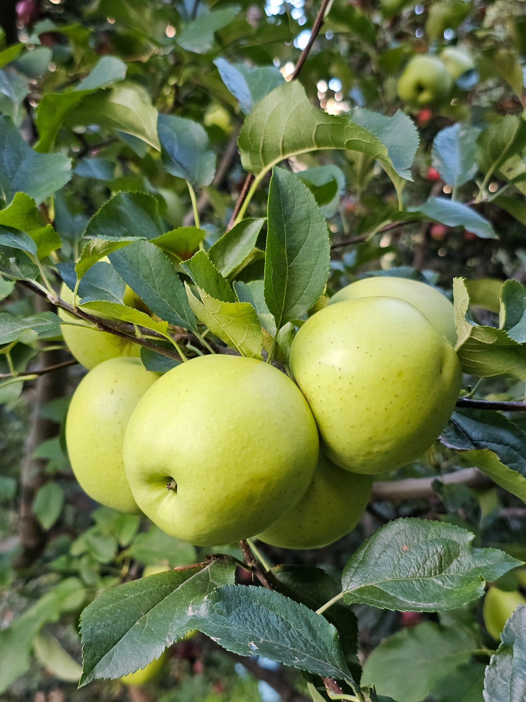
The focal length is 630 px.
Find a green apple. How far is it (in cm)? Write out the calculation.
Pixel: (220, 448)
Edge pixels: (139, 506), (299, 392)
Span in pixels = sqrt((299 - 139)^2 + (506 - 392)^2) = 196 px
Physical span: about 7.2 cm
Distance from the camera = focal length * physical span / span in pixels = 630 * 7.2 / 196 = 23.1 cm
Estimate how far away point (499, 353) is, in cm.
24.8
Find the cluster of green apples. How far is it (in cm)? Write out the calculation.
Pixel: (273, 423)
Edge pixels: (83, 484), (459, 364)
Span in pixels = sqrt((459 - 83)^2 + (484 - 364)^2) = 395 px
Physical span: about 15.1 cm
Distance from the camera = focal length * physical span / span in pixels = 630 * 15.1 / 395 = 24.1 cm
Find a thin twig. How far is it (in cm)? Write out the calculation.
Pixel: (103, 324)
Edge pixels: (19, 281), (179, 360)
Span in pixels = sqrt((179 - 19)^2 + (360 - 281)^2) = 178 px
Physical span: about 7.4 cm
Distance from the camera = focal length * physical span / span in pixels = 630 * 7.4 / 178 = 26.2 cm
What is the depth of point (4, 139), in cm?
30.2
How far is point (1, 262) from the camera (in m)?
0.272
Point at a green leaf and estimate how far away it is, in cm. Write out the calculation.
Pixel: (313, 133)
Edge pixels: (243, 125), (410, 142)
Span in pixels = sqrt((410 - 243)^2 + (142 - 125)^2) = 168 px
Physical span: about 7.6 cm
Distance from the camera = focal length * physical span / span in pixels = 630 * 7.6 / 168 = 28.5 cm
